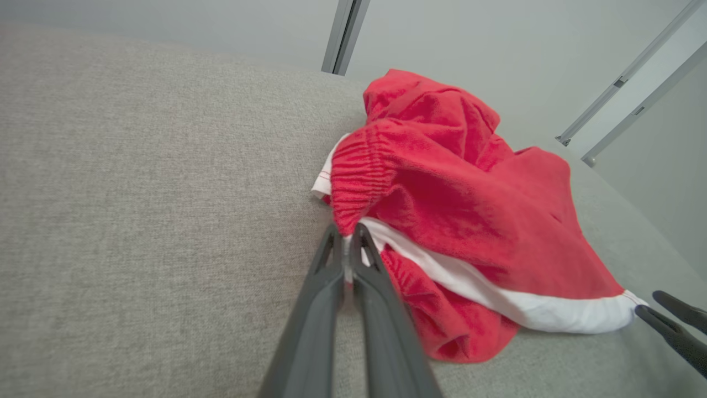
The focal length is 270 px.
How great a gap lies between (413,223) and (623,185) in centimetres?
116.1

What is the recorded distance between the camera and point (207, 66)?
25.8cm

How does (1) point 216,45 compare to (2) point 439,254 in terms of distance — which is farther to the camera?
(1) point 216,45

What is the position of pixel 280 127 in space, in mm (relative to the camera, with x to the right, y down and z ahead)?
(-60, -70, 220)

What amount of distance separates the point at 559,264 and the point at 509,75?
887 millimetres

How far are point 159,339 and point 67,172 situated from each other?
0.11m

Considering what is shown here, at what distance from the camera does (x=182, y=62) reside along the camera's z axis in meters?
0.25

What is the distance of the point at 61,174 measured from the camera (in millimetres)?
133

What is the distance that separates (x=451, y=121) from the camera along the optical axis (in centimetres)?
12.7

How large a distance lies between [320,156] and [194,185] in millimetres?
91

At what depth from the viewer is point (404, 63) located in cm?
70.4

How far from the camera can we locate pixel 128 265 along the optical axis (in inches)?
4.66

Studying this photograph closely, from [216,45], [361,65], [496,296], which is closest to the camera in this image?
[496,296]

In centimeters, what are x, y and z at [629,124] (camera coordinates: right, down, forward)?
(92.2, -29.7, 85.7)

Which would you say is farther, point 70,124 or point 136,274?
point 70,124

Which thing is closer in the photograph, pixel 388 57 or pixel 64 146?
pixel 64 146

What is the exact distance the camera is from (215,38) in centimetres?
53.8

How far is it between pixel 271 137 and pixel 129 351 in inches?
6.10

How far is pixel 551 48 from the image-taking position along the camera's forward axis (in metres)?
0.78

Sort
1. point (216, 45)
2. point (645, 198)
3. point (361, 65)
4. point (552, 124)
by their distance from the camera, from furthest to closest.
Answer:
point (552, 124), point (645, 198), point (361, 65), point (216, 45)

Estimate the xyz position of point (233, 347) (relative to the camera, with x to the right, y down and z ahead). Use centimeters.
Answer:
(-5.1, 5.8, 11.4)

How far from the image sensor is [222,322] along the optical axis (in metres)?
0.12

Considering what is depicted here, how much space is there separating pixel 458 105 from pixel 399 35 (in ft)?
2.11
